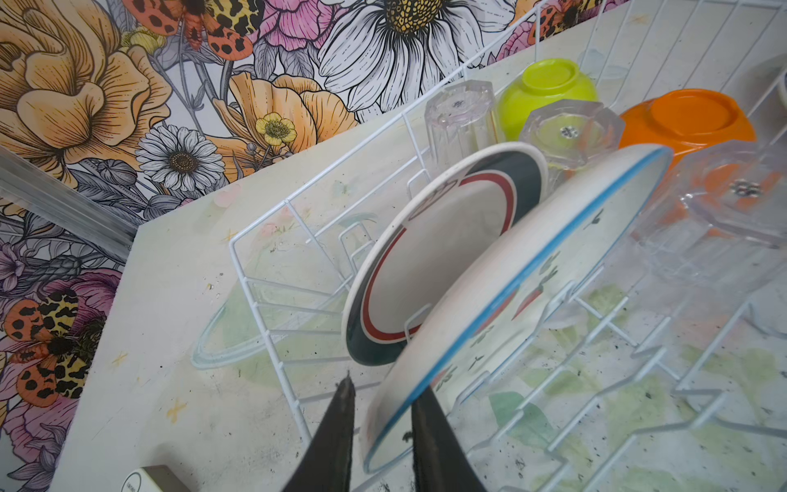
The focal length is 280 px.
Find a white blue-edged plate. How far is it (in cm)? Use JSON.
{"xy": [501, 284], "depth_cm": 7.6}
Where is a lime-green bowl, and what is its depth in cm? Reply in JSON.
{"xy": [553, 80], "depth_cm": 28.2}
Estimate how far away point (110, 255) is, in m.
0.510
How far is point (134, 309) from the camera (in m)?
0.404
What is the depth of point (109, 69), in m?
0.363
